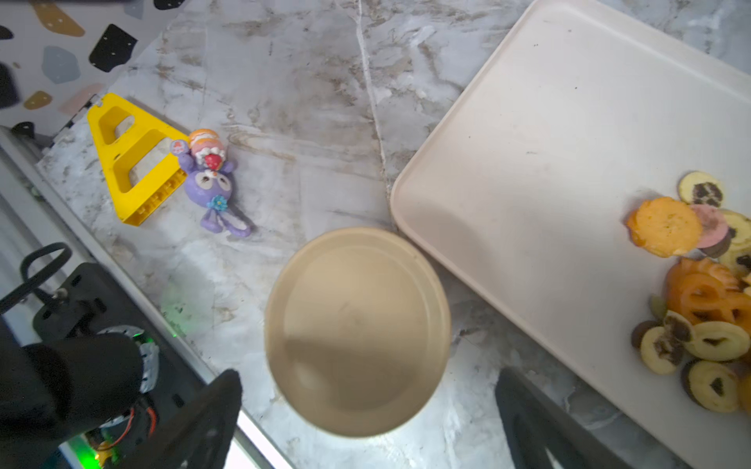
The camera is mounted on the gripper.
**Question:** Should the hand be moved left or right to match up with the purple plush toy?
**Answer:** Left

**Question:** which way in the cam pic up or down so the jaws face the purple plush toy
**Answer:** Up

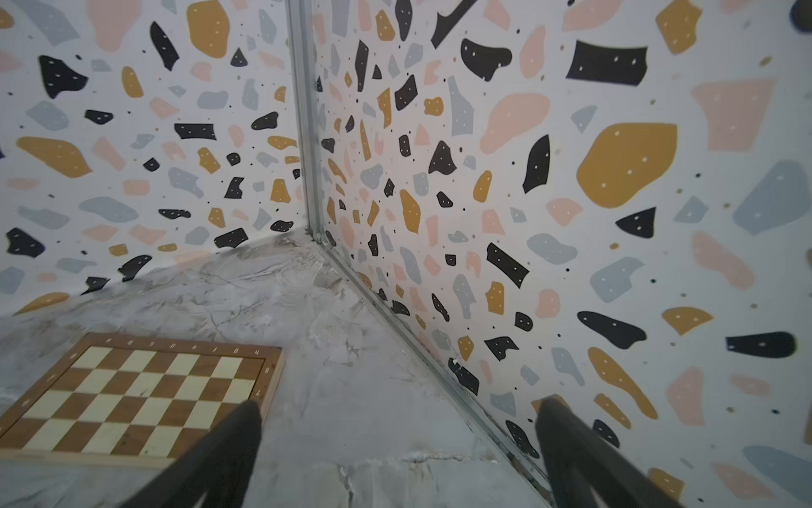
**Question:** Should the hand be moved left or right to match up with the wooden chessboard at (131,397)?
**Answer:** Left

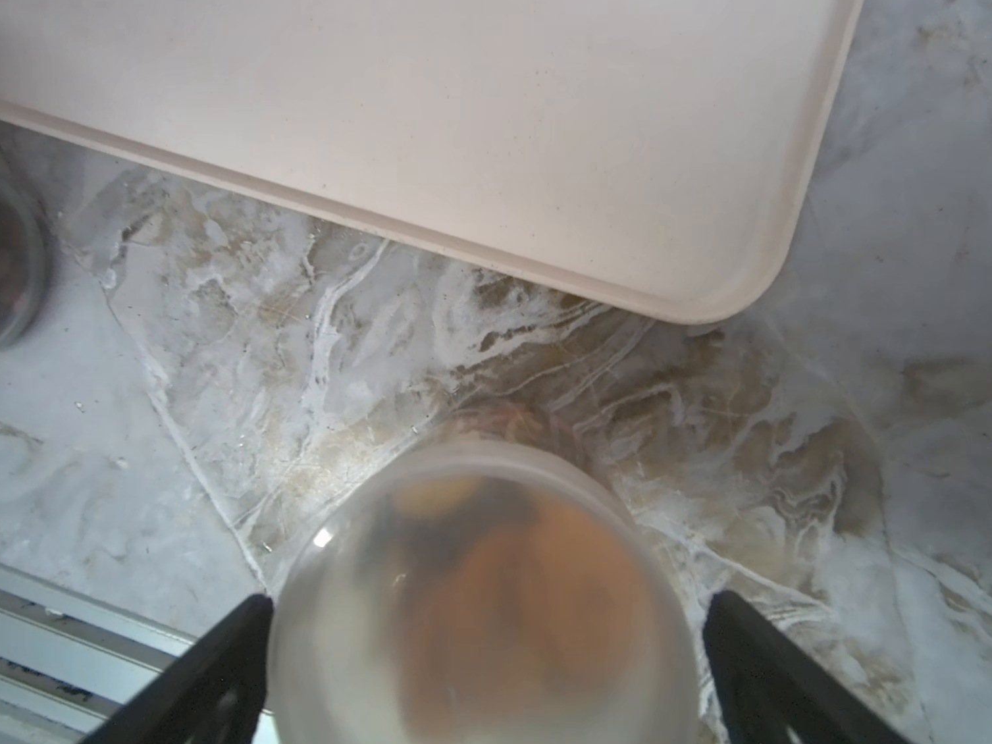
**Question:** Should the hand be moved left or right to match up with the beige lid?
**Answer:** Right

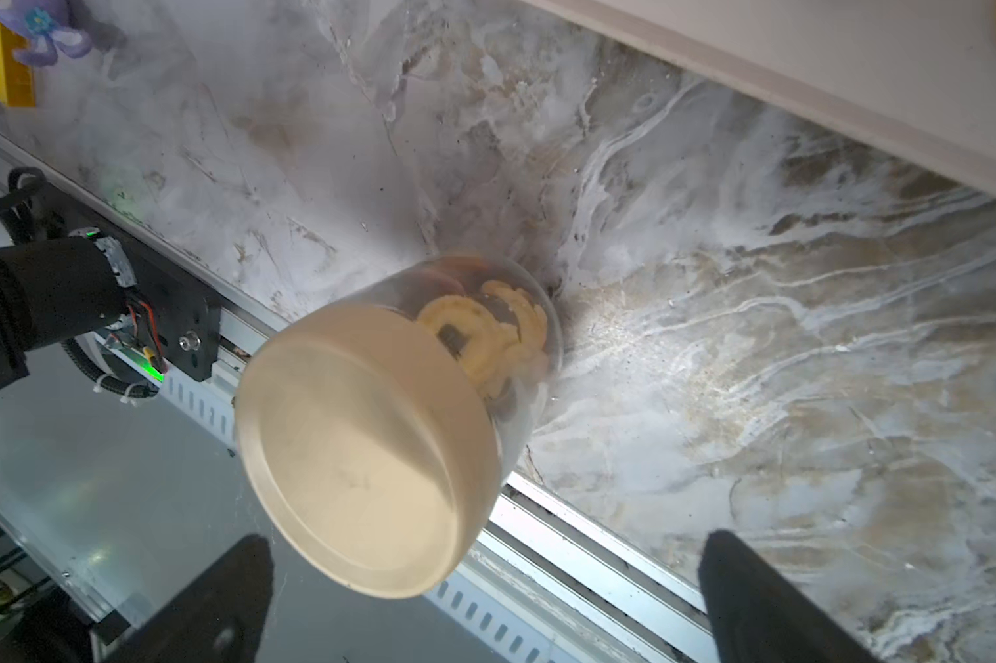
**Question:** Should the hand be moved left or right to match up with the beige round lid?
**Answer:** Left

